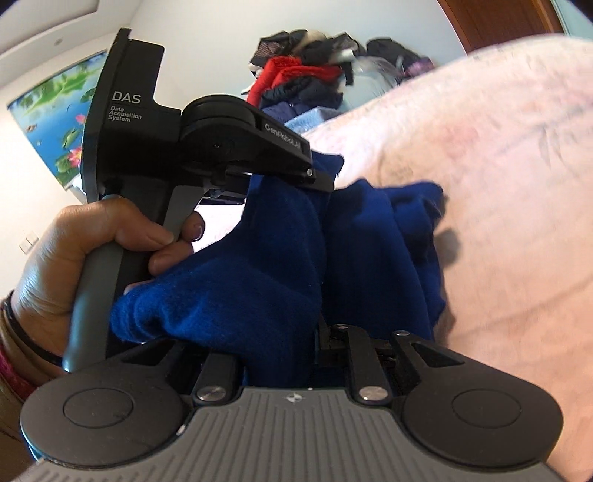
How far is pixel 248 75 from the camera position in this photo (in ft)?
7.437

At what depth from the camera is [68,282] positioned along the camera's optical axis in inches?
4.00

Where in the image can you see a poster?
[52, 130]

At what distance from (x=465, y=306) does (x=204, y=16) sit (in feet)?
9.893

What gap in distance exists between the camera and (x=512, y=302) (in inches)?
4.50

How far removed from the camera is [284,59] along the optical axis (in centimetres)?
151.2

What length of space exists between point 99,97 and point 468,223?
24.3 cm

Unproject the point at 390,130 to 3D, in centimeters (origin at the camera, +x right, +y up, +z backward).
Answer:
(15.5, 18.1, -38.5)

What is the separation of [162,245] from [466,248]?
0.624ft

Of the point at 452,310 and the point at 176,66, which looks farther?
the point at 176,66

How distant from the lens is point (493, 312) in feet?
0.394

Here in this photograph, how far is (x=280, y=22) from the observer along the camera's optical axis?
178.7 cm

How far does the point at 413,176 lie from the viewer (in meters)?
0.262

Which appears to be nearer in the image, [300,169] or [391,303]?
[391,303]

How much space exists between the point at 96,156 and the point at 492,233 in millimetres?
237

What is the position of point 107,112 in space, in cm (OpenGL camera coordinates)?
(-8.5, 6.1, -9.5)

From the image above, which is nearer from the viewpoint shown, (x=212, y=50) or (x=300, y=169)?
(x=300, y=169)

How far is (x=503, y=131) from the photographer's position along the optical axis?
0.209m
